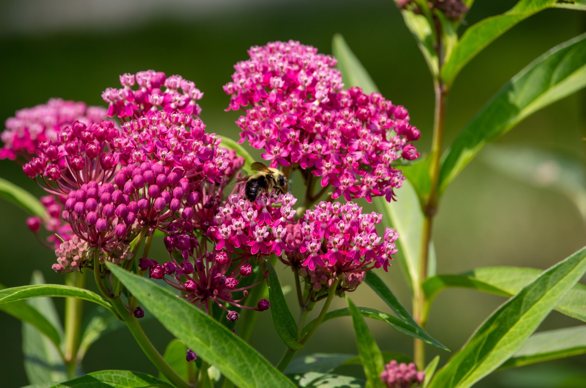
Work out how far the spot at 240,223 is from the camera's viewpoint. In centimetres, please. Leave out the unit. 23.5
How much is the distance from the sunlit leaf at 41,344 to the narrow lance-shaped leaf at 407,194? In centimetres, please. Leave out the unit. 15.5
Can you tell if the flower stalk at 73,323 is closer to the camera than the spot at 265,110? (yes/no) No.
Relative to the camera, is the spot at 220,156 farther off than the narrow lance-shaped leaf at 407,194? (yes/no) No.
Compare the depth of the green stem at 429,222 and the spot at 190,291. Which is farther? green stem at 429,222
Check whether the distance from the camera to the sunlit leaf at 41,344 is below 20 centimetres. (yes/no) No.
